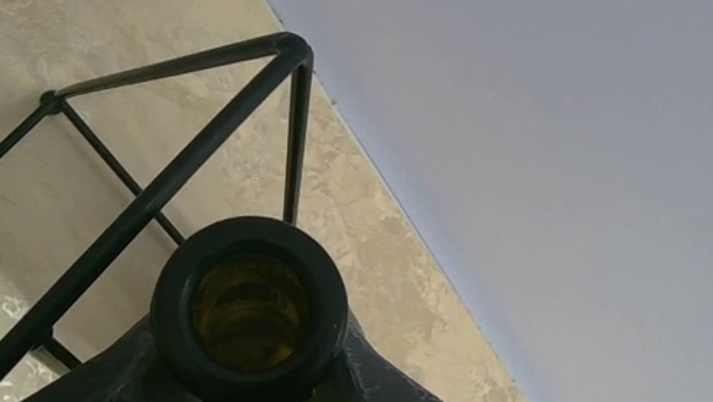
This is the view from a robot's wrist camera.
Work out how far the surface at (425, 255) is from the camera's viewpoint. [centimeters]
That's 49.8 centimeters.
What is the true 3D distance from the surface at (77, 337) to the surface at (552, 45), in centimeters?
I'd say 28.1 centimeters.
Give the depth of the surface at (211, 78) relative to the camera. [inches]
About 14.1 inches.
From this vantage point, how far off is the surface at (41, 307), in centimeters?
10.1 centimeters or so.
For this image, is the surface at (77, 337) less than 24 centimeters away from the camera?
no
